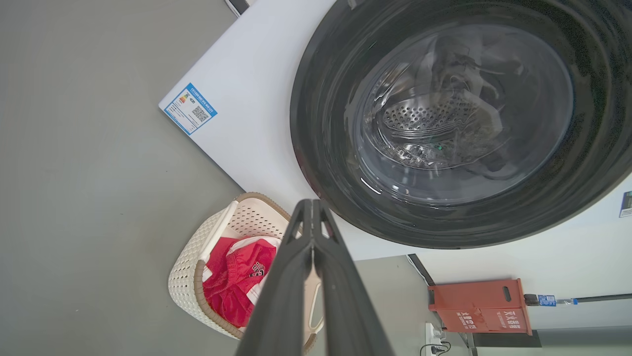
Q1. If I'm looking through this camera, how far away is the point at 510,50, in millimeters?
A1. 301 mm

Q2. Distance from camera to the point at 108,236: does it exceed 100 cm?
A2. No

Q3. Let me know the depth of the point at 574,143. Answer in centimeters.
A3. 33.3 cm

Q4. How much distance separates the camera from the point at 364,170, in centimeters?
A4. 47.4 cm

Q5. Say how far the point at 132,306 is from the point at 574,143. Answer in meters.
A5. 0.734 m

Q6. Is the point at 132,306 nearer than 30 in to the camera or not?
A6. Yes

